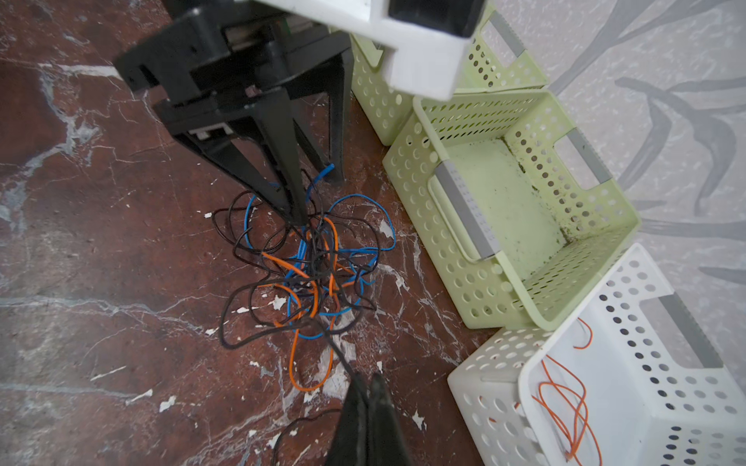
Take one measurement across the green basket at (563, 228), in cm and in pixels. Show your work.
Actual size ≈ 21.2 cm
Edge pixels: (460, 94), (572, 309)
Size in the image = √((572 - 460)² + (309 - 94)²) = 242 px
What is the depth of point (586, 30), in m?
0.43
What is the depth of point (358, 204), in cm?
26.6
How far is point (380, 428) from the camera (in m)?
0.07
